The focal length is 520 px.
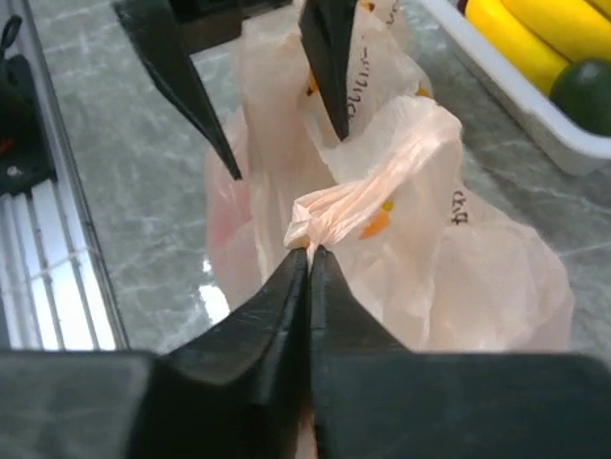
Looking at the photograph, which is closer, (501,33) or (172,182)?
(501,33)

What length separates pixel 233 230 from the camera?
1.226 ft

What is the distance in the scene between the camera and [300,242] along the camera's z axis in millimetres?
143

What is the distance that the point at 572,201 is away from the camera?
15.92 inches

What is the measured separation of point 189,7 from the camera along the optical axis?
0.811 feet

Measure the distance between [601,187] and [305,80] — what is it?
0.853 feet

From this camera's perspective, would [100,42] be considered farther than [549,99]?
Yes

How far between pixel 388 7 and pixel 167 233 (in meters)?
0.276

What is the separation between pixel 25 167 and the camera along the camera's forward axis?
0.547 m

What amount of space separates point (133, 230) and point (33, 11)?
39.7 cm

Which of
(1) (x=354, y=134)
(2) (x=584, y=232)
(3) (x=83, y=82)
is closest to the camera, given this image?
(1) (x=354, y=134)

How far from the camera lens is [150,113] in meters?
0.550

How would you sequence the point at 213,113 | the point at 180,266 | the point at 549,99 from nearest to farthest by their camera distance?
the point at 213,113 < the point at 549,99 < the point at 180,266

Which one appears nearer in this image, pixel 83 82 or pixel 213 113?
pixel 213 113

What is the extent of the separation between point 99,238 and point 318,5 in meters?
0.339

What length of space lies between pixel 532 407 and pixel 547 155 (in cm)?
44.3

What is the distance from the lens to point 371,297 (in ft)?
0.571

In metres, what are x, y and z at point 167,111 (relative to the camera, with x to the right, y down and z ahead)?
(-0.146, -0.125, 0.547)

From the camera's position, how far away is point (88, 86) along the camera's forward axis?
1.939ft

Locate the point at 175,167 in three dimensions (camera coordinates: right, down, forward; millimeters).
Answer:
(-128, -61, 512)

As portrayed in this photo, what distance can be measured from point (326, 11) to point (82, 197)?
37.0 cm

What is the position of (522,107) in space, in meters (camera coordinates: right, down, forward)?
(0.145, -0.081, 0.334)

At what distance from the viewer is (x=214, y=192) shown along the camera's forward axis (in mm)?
389
